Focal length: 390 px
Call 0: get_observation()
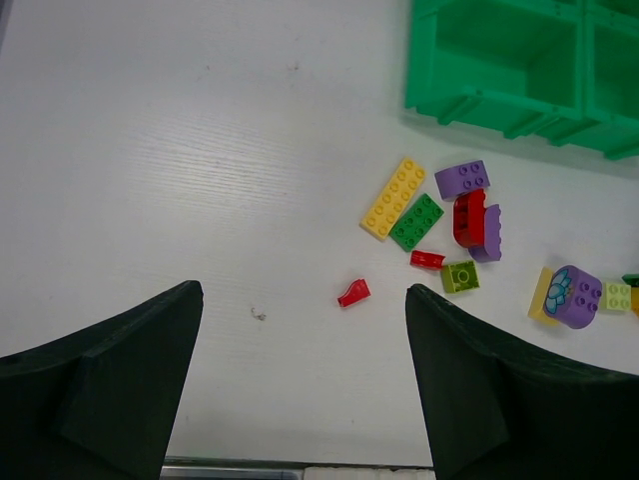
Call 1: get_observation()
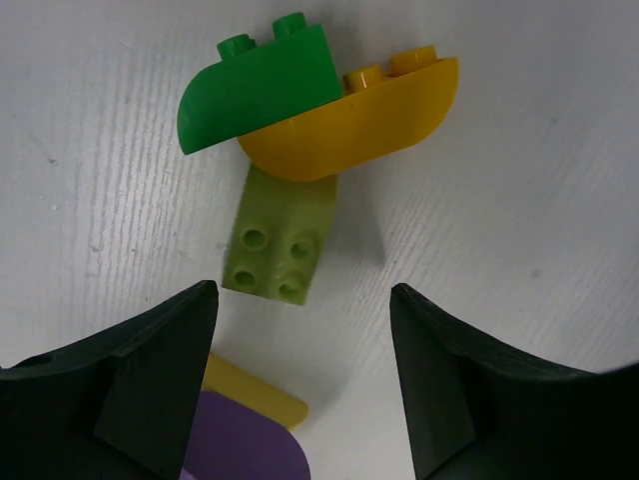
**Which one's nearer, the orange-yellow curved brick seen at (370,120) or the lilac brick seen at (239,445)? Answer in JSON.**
{"value": "orange-yellow curved brick"}

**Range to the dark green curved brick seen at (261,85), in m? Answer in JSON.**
{"value_m": 0.100}

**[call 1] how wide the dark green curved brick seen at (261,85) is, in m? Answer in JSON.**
{"value_m": 0.024}

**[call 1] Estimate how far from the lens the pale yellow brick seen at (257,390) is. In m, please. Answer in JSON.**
{"value_m": 0.177}

